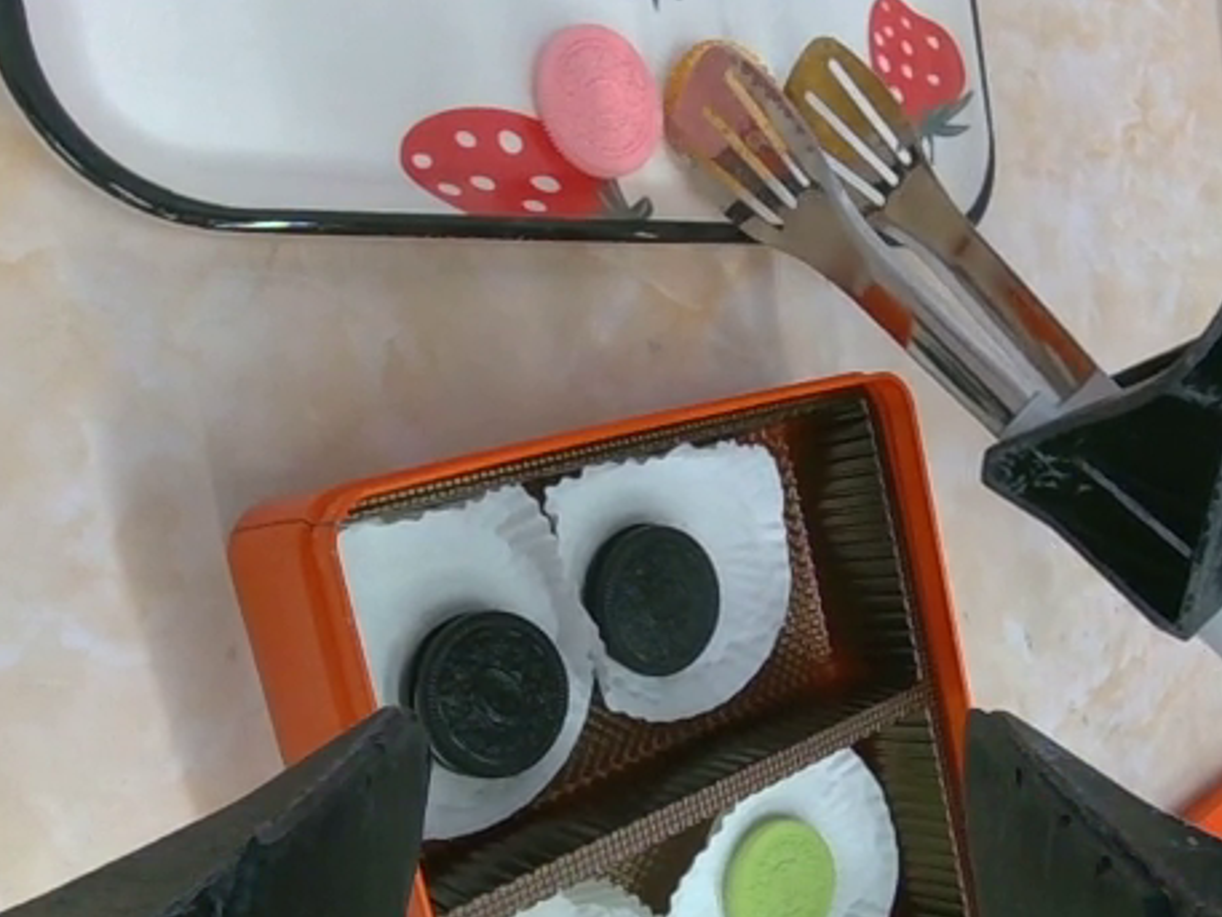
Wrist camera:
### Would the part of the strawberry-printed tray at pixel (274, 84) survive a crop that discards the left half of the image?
no

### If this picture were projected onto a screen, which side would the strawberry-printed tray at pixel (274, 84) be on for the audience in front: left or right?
left

